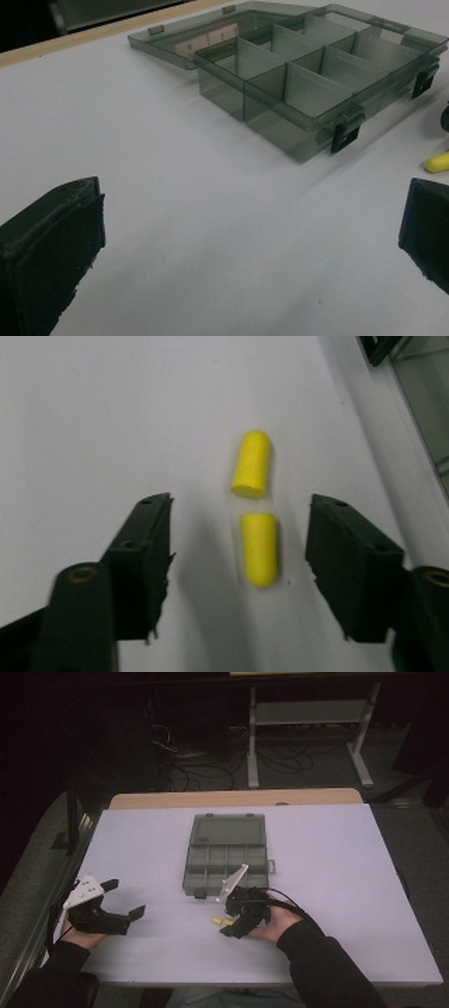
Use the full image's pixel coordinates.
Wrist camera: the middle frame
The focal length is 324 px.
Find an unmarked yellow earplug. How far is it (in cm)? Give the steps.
Position in the image: (259, 550)
Endpoints: (257, 512), (261, 588)
Size in the image = √((261 - 257)² + (588 - 512)²) = 76 px
True size ≈ 2.5 cm
Depth = focal length · true size / size in the image = 324 · 2.5 / 76 = 10.7 cm
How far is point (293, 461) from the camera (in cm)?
12.5
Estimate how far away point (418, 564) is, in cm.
11.3
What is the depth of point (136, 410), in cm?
13.5
